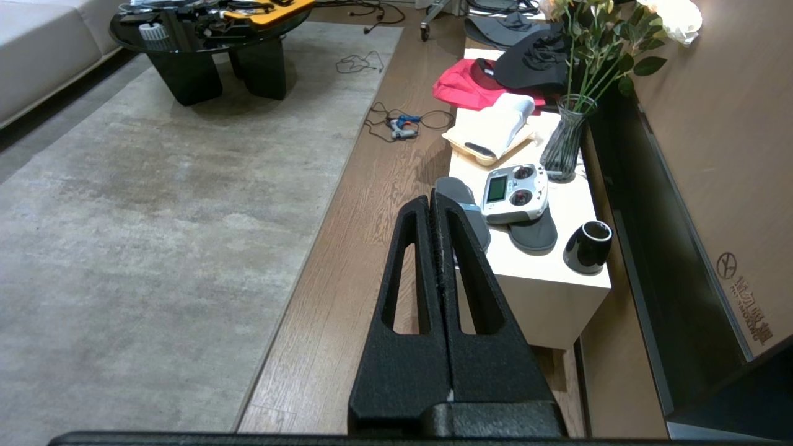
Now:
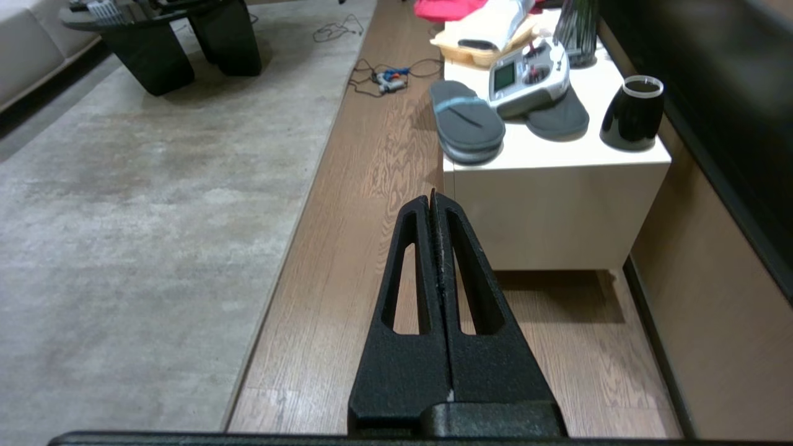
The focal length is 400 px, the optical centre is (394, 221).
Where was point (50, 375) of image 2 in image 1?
[83, 370]
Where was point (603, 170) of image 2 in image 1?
[561, 285]
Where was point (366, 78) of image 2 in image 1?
[381, 120]
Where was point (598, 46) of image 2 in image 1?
[579, 161]
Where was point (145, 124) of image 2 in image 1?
[173, 135]
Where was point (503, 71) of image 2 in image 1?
[497, 183]
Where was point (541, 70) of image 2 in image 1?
[525, 194]
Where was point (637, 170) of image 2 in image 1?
[586, 289]
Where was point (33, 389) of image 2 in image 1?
[69, 382]
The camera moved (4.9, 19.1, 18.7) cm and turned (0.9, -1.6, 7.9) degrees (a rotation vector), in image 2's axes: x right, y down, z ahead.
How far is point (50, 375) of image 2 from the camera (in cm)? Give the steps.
In image 1: (83, 370)
Lens distortion: small
Without the rotation = (83, 370) rotated by (-0.9, 1.6, -7.9) degrees = (122, 414)
Shift in x = 122 - 50 = 72 px
Pixels from centre = 122 - 394 = -272 px
Depth = (focal length * move right - pixels from centre * move ahead) / shift = (400 * 4.9 - (-272) * 18.7) / 72 = (1960 - (-5086.4)) / 72 = 7046.4 / 72 = 97.9 cm
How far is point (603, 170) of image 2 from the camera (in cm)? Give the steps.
In image 1: (561, 285)
Lens distortion: small
Without the rotation = (561, 285) rotated by (-0.9, 1.6, -7.9) degrees = (582, 268)
Shift in y = 268 - 170 = 98 px
Pixels from centre = 268 - 221 = 47 px
Depth = (focal length * move down - pixels from centre * move ahead) / shift = (400 * 19.1 - 47 * 18.7) / 98 = (7640 - 878.9) / 98 = 6761.1 / 98 = 69.0 cm
